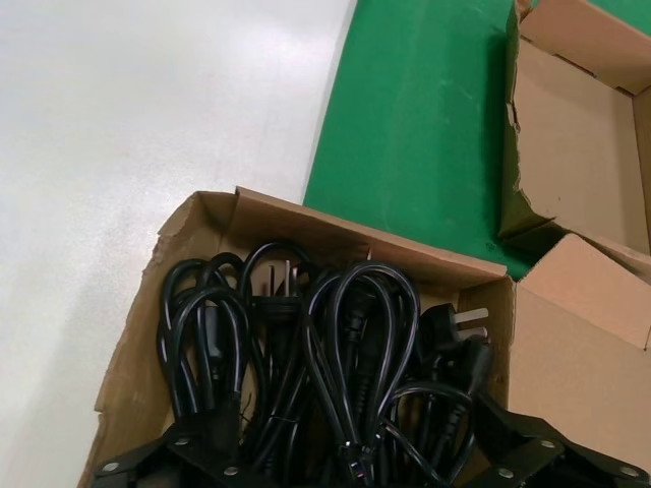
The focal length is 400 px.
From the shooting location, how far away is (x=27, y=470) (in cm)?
19.8

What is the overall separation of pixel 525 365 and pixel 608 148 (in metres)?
0.295

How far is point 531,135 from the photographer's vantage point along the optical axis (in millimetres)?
379

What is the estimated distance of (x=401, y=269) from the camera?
26.7cm

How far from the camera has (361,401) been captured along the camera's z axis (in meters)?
0.186

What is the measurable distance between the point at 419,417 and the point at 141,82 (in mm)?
287

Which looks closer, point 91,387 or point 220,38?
point 91,387

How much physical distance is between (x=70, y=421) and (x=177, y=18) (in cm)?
28.0

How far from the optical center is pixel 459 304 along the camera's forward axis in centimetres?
29.0

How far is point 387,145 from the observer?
323 millimetres

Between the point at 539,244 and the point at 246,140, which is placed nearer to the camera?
the point at 246,140

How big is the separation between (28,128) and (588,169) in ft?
1.537

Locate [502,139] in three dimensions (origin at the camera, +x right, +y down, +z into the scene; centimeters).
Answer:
(16.3, -9.9, 36.8)

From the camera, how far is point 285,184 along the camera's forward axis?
287 mm

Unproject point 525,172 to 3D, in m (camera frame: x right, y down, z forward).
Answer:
(0.181, -0.068, 0.363)

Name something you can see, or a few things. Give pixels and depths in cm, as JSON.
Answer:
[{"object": "squarish brown box", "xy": [132, 366], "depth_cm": 19.8}, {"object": "empty box", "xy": [580, 151], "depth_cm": 39.6}]

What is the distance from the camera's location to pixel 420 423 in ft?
0.782

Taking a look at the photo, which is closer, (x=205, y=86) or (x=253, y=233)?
(x=253, y=233)
